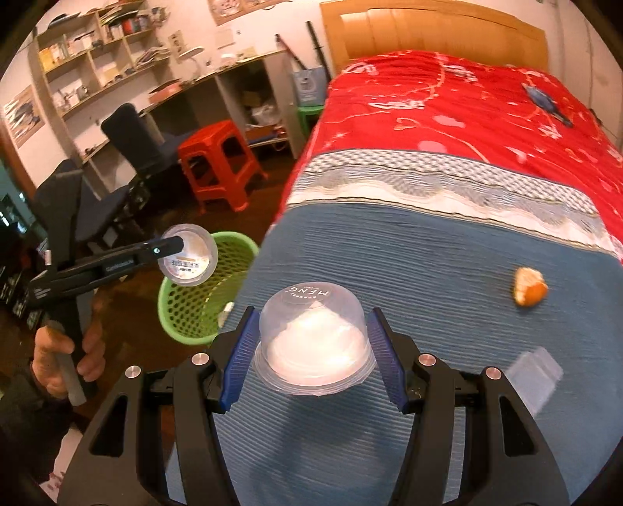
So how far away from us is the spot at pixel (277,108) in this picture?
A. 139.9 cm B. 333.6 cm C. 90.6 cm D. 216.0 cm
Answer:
A. 139.9 cm
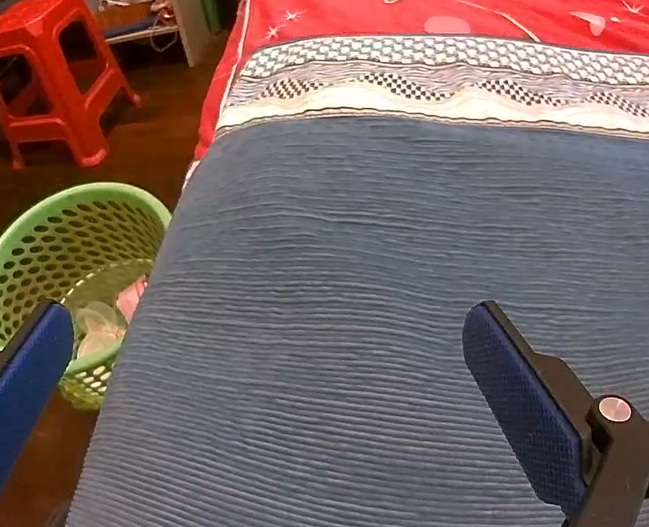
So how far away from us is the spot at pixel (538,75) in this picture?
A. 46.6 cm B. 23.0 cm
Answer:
A. 46.6 cm
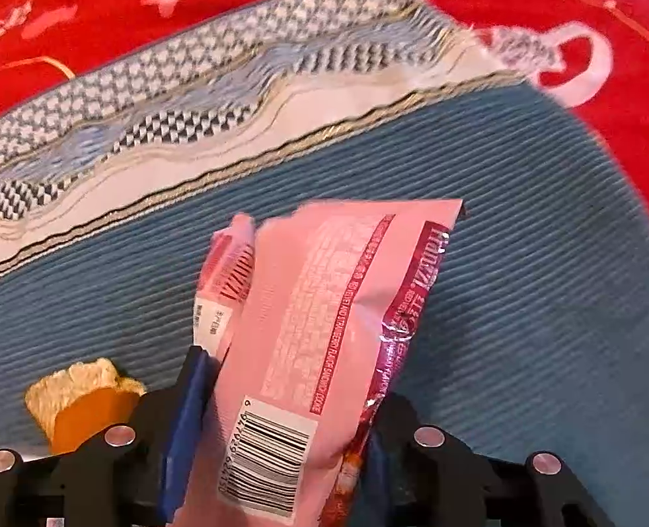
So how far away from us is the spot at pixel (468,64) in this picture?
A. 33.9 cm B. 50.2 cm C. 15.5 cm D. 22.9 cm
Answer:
D. 22.9 cm
